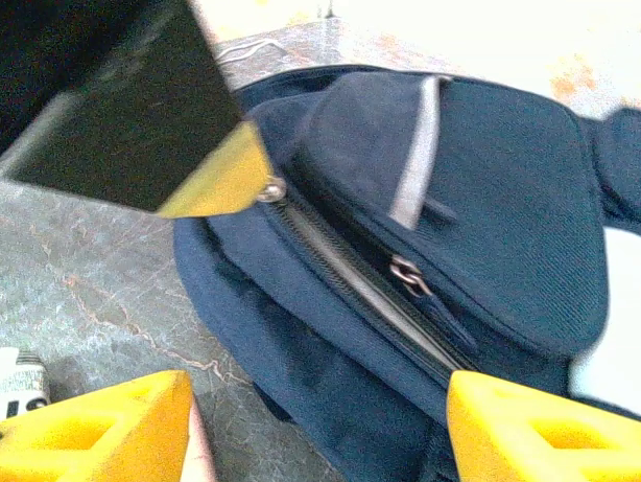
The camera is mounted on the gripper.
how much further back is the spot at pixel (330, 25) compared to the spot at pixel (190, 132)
0.53 metres
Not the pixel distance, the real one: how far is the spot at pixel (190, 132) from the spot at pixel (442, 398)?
0.12 metres
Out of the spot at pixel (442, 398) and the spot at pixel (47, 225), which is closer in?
the spot at pixel (442, 398)
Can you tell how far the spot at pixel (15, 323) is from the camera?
0.26 metres
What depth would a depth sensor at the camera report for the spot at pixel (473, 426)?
0.08 metres
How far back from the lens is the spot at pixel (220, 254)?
0.18 metres
